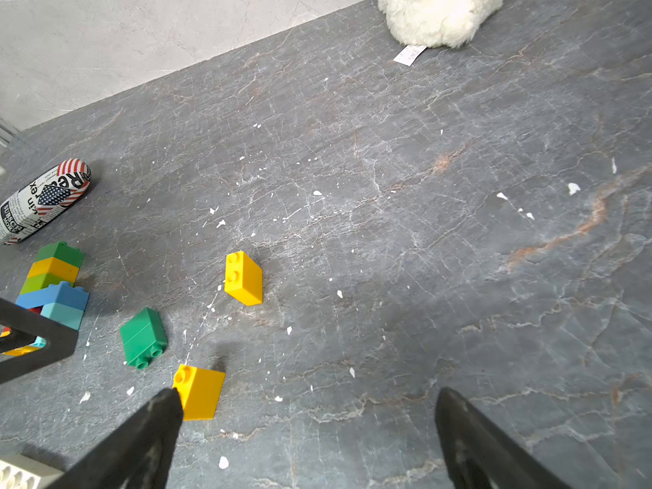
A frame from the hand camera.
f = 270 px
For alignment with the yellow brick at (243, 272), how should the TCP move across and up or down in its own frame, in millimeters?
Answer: 57 millimetres to the left / 30 millimetres down
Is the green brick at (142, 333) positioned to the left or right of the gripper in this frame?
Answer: left
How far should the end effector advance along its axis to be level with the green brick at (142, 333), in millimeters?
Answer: around 127 millimetres
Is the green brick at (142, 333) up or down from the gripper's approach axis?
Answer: down
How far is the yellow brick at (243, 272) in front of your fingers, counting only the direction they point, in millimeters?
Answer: around 127 millimetres
